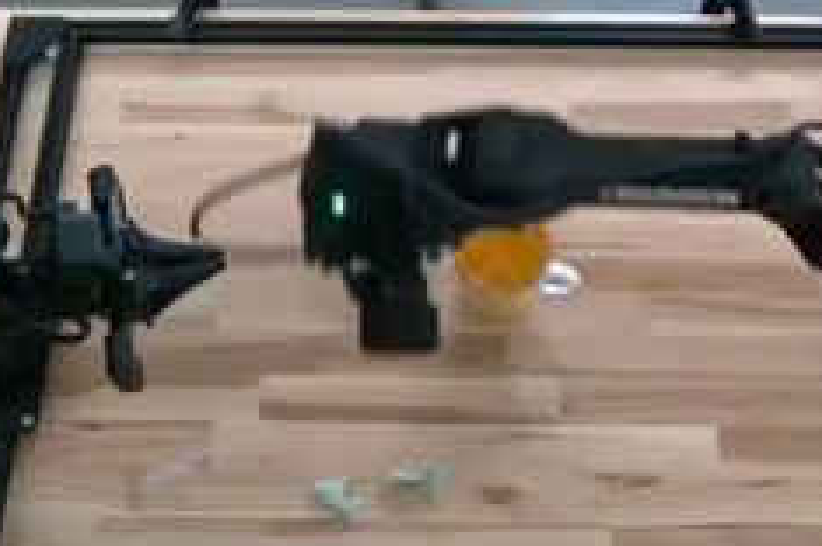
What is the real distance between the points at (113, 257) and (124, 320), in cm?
5.6
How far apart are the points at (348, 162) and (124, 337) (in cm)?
24.3
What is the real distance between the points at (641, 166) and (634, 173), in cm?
0.7
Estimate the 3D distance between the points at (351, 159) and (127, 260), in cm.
26.7
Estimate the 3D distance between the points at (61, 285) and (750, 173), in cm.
50.3
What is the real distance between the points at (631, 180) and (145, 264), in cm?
42.2
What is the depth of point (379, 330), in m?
0.842
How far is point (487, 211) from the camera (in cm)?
72.2
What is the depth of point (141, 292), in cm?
86.7
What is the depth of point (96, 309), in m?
0.875
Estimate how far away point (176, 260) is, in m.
0.913
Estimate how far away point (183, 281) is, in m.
0.891
